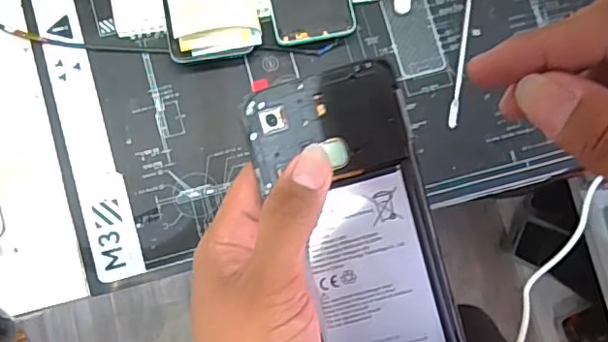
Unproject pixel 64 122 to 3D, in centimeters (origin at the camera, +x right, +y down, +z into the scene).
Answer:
(-22.3, -4.5, 49.9)

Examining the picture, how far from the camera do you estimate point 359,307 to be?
0.844 feet

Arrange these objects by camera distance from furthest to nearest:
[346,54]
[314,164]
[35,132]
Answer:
[346,54], [35,132], [314,164]

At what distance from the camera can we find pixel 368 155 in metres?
0.253

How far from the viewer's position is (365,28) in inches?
21.78

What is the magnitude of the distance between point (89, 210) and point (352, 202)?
0.320 meters

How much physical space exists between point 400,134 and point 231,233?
0.290ft

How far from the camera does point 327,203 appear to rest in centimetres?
25.5

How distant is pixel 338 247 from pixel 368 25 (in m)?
0.350

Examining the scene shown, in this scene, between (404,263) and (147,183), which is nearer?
(404,263)

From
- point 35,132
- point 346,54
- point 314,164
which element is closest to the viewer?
point 314,164

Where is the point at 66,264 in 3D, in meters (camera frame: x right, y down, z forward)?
(-0.216, 0.085, 0.480)

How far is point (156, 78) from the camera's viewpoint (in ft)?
1.695

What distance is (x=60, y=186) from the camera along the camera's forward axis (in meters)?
0.490

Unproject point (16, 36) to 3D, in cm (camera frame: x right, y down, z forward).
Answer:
(-27.0, -12.6, 50.2)

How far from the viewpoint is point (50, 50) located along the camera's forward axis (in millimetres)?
504

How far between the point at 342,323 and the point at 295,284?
0.048m

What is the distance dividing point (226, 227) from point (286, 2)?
12.88 inches

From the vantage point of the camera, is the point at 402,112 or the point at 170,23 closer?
the point at 402,112

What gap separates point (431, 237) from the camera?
257mm

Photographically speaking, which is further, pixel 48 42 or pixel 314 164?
pixel 48 42

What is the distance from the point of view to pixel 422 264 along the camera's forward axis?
0.842 feet

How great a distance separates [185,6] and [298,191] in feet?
1.070
